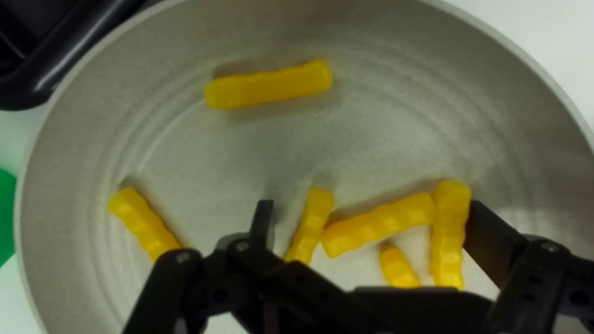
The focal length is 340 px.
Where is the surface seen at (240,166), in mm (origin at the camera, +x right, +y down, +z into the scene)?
(-28, -1, 165)

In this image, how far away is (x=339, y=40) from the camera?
0.14 m

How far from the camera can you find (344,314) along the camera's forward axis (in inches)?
3.04

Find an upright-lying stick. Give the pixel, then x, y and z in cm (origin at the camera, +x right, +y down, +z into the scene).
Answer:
(450,232), at (6.9, 2.9, 15.5)

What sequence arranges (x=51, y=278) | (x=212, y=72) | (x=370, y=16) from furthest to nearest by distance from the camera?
(x=51, y=278), (x=212, y=72), (x=370, y=16)

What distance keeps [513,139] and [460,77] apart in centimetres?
3.5

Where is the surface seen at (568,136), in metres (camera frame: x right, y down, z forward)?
(0.097, -0.012, 0.123)

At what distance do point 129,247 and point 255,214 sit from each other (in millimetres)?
86

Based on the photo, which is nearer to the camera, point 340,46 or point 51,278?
point 340,46

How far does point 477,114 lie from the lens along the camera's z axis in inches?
5.60

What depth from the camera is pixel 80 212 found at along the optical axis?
168 mm

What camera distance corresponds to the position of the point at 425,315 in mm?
87

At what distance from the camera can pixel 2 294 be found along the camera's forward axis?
0.21m

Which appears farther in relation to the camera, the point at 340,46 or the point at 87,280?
the point at 87,280

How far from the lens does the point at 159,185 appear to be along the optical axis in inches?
6.74

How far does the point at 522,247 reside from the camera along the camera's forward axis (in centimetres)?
11.7

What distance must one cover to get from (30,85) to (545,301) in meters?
0.18
